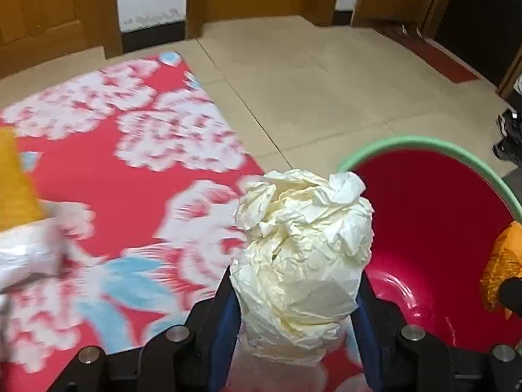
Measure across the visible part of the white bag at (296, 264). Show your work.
True size ≈ 4.1 cm
Endpoints: (235, 259), (362, 271)
Size in pixels = √((362 − 235)² + (271 − 259)²) = 128 px
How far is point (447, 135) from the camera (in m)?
1.301
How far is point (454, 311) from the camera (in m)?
0.372
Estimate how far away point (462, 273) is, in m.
0.363
